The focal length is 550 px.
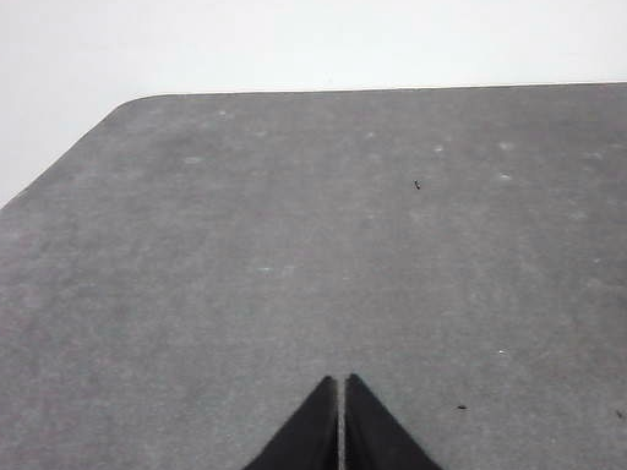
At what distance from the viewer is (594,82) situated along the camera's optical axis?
2.251ft

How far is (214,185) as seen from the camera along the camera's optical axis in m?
0.488

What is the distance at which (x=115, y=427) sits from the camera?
26.7cm

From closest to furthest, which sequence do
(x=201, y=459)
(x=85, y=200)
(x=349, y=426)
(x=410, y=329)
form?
(x=349, y=426)
(x=201, y=459)
(x=410, y=329)
(x=85, y=200)

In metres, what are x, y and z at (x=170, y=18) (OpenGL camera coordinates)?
(-0.165, 0.251, -0.670)

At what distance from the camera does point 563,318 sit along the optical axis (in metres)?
0.314

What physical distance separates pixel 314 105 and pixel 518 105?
23.4 centimetres

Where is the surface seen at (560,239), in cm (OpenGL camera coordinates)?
(17.4, -0.3, -38.5)

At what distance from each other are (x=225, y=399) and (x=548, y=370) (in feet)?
0.542

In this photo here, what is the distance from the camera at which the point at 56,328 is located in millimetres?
333

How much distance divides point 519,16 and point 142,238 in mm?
505

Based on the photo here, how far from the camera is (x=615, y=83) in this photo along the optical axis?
0.681m

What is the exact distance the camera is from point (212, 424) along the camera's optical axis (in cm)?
26.5

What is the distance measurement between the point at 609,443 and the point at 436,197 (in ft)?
0.808

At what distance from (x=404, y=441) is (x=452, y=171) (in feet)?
1.392

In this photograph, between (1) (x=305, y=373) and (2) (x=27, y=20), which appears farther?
(2) (x=27, y=20)

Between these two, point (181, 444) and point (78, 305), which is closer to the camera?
point (181, 444)

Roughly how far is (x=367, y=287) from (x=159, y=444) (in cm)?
15.5

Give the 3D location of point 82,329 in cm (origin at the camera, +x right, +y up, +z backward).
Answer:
(-13.4, -5.5, -33.0)

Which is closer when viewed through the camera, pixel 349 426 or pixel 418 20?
pixel 349 426

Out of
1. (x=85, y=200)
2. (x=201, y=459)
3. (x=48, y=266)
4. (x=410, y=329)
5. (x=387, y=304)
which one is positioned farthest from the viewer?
(x=85, y=200)

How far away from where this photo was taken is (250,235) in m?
0.412

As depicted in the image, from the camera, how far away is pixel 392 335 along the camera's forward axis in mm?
309
